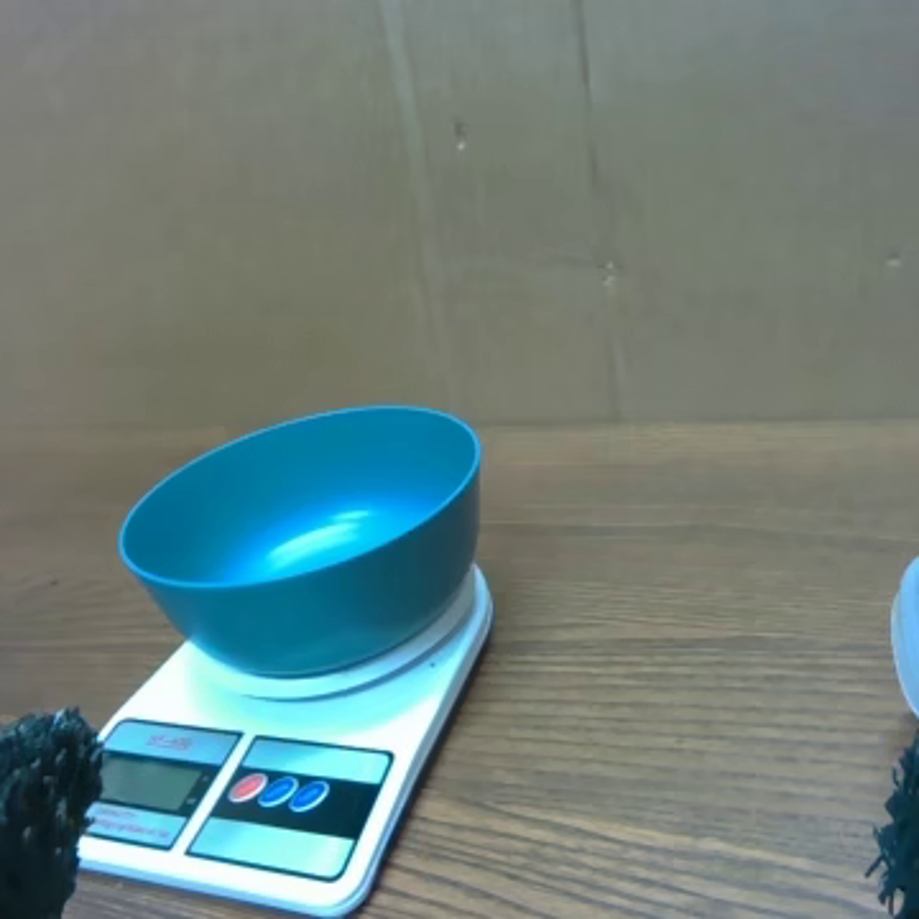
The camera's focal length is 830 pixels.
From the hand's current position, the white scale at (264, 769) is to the left.
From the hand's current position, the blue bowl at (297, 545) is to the left.
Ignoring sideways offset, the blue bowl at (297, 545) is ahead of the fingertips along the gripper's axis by 13 in.
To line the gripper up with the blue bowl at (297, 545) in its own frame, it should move 5 in to the left and 6 in down.
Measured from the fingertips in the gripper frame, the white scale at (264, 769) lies 4 in to the left, 7 in down and 7 in forward.
